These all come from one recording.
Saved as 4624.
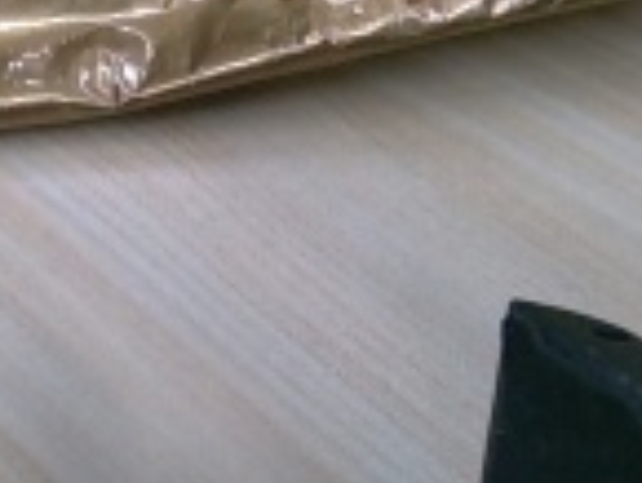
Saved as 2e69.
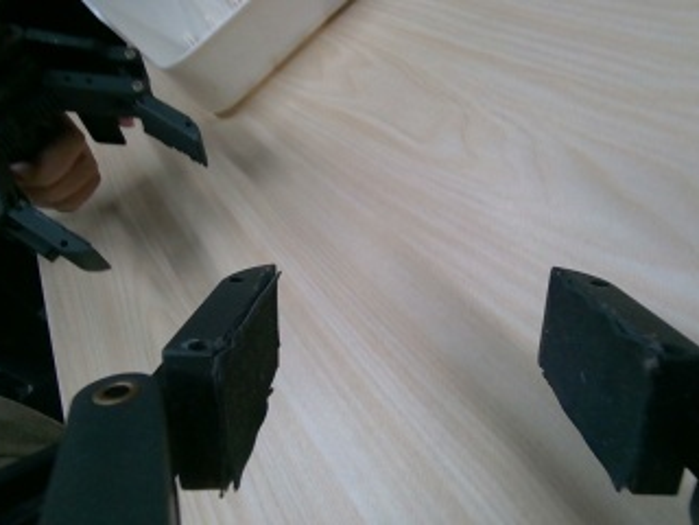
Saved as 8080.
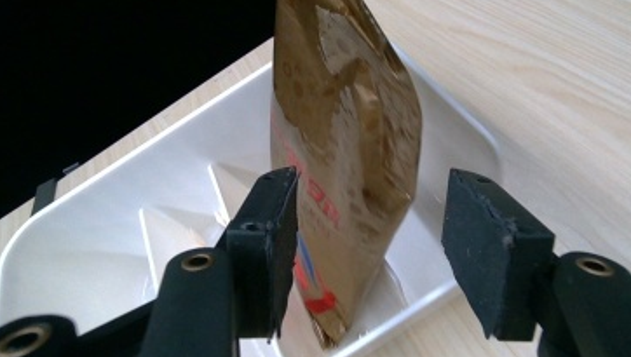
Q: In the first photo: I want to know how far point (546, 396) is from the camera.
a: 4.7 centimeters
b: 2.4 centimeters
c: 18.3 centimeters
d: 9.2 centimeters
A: d
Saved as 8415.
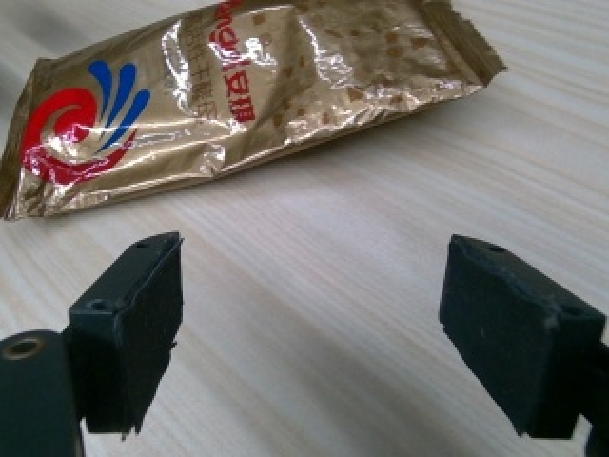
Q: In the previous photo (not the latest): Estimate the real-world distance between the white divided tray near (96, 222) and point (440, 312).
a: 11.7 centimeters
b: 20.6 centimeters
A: b
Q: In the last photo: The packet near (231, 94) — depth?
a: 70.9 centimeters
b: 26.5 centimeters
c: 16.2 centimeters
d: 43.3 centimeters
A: c
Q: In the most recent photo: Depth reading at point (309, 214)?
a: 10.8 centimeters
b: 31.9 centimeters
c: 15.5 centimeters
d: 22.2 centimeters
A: c
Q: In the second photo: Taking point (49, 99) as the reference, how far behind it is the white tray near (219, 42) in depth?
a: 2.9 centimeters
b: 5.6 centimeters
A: b
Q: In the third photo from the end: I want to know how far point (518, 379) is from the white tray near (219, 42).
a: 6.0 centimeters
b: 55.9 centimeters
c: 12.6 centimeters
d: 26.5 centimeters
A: d
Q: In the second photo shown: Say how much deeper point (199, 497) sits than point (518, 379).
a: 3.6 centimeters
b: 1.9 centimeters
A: a
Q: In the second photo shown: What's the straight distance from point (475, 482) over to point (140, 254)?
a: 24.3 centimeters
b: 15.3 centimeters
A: a
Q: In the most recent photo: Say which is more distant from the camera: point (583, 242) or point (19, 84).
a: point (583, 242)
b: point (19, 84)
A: b
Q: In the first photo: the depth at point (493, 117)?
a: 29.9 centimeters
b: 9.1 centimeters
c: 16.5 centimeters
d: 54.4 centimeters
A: c
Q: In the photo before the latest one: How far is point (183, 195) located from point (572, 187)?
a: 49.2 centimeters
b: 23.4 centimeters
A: b
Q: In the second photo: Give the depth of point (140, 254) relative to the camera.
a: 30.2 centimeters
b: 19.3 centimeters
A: a
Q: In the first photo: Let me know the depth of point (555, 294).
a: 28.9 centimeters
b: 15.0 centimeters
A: b
